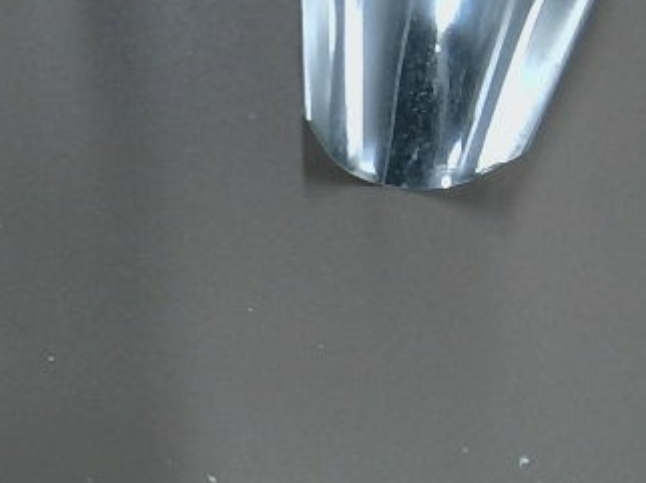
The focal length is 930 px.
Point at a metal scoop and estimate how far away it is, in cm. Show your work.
Position in the image: (454, 35)
Edges: (303, 42), (576, 42)
Apparent span = 576 - 303 = 273 px
True span: about 8.1 cm
Depth = focal length * true span / apparent span = 930 * 8.1 / 273 = 27.6 cm
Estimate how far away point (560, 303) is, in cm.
30.4
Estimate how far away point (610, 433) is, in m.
0.305
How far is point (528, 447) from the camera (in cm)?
30.7
